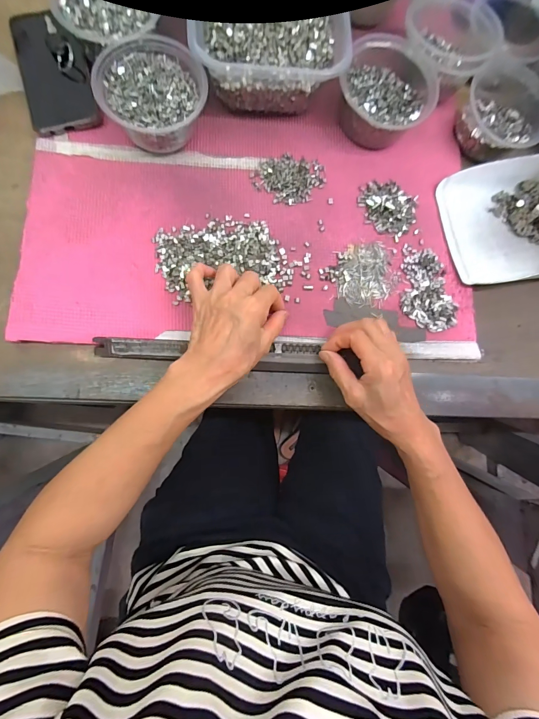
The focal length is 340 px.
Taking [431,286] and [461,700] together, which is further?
[431,286]

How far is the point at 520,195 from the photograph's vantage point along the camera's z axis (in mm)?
446

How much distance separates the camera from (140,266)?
0.382 meters

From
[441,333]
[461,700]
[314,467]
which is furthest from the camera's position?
[314,467]

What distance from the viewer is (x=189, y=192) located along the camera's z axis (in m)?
0.405

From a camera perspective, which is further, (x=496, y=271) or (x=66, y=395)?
(x=496, y=271)

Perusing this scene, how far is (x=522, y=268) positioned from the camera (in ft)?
1.404

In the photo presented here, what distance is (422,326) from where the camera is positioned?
0.405 m

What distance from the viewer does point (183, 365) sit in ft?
1.029

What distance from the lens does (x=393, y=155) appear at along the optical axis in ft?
1.448

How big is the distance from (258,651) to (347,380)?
22.8 cm

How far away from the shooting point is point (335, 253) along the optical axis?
40.9 cm

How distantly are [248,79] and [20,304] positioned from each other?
0.352 metres

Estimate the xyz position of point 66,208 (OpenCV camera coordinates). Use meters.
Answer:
(-0.227, -0.169, 0.384)

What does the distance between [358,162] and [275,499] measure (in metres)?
0.505

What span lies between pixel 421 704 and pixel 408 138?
565 millimetres

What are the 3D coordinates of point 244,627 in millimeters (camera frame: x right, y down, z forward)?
(-18, 196, 250)

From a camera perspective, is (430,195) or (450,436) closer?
(430,195)

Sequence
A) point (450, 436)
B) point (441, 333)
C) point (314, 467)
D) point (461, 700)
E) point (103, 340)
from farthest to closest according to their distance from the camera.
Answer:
point (450, 436), point (314, 467), point (441, 333), point (103, 340), point (461, 700)

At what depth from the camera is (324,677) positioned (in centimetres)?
22.5

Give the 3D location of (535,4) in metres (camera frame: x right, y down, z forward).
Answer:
(0.359, -0.479, 0.462)

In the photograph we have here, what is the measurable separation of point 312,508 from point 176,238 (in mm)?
413

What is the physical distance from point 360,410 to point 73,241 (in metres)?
0.357
